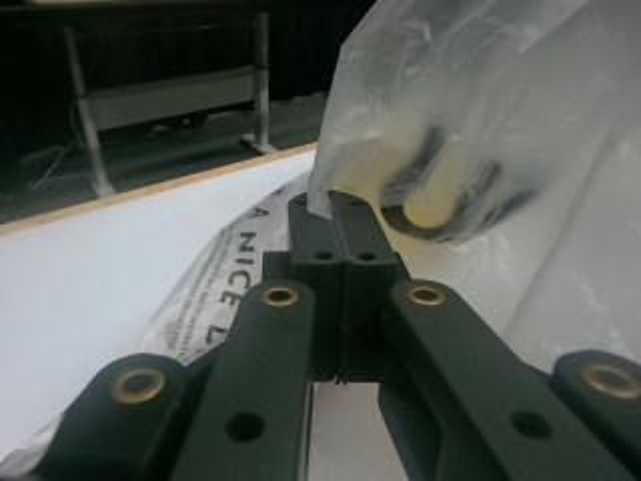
[request] The spot at (131, 245) vs the spot at (17, 389): how much deeper into the scene is the first? Reply in plain English.
[reply] 0.12 m.
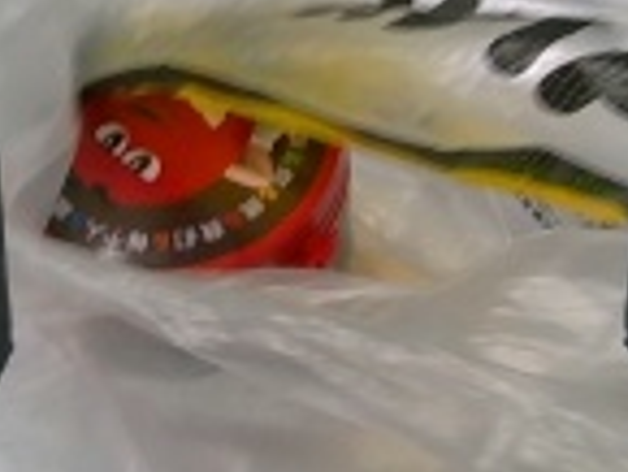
[request] The spot at (504, 318) vs the red can @ (201, 184): how much deeper into the scene is the first? Reply in plain English.
[reply] 0.06 m.
